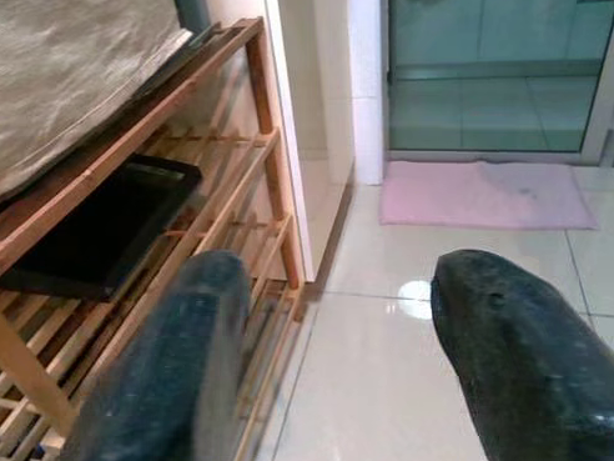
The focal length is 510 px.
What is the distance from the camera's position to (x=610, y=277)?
1064 mm

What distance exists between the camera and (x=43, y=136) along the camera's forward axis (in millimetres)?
379

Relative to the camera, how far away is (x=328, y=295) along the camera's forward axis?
44.82 inches

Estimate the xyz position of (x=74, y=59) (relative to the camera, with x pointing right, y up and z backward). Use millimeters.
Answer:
(-194, 142, -409)

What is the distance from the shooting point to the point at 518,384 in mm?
66

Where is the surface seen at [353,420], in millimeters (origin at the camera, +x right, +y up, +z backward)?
(83, -340, -886)

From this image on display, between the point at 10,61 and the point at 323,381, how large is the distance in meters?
0.770

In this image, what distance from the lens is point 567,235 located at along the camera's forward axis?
3.921 feet

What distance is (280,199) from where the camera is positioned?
926 mm

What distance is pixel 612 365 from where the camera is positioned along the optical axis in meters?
0.062

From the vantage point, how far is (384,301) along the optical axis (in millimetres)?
1099

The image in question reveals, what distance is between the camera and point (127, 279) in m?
0.556

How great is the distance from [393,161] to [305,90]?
2.314 feet

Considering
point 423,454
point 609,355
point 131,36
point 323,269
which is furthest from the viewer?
point 323,269

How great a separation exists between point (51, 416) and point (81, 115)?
254 millimetres

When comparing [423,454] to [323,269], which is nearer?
[423,454]

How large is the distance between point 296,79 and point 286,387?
0.572m

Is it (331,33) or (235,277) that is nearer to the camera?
(235,277)

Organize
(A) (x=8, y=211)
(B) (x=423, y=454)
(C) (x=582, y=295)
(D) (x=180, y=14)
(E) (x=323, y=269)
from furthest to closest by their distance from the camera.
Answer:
(E) (x=323, y=269) > (C) (x=582, y=295) > (B) (x=423, y=454) > (D) (x=180, y=14) > (A) (x=8, y=211)

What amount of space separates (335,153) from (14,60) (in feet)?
2.815

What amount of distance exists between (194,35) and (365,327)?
0.679m

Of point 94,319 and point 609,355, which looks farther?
point 94,319

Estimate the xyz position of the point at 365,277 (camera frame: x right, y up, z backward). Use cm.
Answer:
(13.5, -11.3, -116.8)
